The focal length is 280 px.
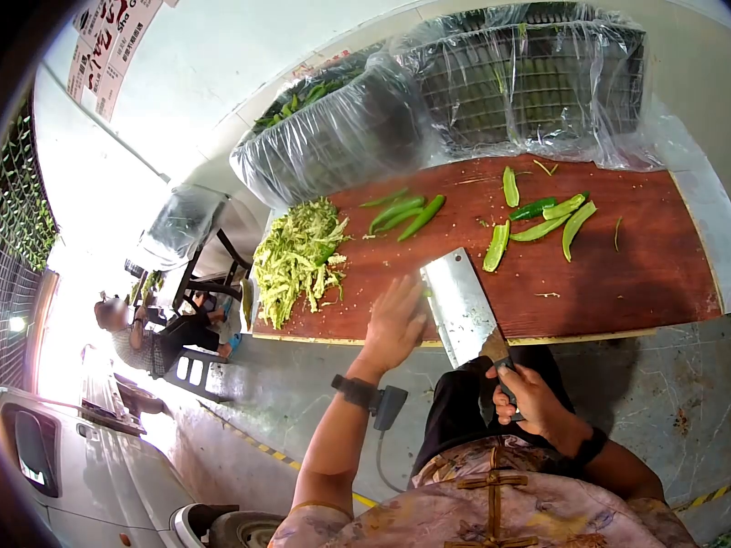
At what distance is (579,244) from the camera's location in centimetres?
34.5

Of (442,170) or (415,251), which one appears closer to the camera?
(415,251)

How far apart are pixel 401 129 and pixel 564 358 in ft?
3.258

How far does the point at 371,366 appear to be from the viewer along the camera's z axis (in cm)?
39.2

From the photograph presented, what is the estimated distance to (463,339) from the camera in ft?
1.270

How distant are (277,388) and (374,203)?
1.323m

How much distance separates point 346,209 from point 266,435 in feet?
4.524

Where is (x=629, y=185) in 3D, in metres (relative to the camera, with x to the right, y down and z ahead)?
(0.472, -0.177, 0.322)

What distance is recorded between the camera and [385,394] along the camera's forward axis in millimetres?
379

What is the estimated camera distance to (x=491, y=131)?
0.492 meters

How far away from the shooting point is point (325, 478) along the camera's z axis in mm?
294

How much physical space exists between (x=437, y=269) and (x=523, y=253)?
14.7 centimetres

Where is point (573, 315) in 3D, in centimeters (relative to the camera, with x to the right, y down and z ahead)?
(28.9, 5.6, 31.2)

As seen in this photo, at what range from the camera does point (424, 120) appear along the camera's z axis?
20.50 inches

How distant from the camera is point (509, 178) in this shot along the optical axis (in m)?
0.464

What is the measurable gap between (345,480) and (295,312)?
0.378 metres

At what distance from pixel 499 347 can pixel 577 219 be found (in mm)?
253

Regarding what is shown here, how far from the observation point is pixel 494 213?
458mm

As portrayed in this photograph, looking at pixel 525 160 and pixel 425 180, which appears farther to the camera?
pixel 425 180

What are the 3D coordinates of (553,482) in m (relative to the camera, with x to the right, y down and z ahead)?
(0.203, 0.236, 0.195)

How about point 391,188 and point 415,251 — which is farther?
point 391,188
